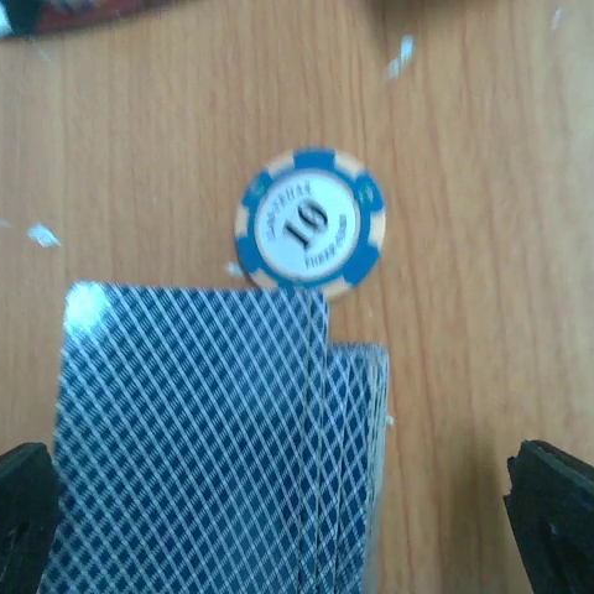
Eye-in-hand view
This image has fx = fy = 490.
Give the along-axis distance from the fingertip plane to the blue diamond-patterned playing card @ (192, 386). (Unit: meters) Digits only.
0.010

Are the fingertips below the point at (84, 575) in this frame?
no

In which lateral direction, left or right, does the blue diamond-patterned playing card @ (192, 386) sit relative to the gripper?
left

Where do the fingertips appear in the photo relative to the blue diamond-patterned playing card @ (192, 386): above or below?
below

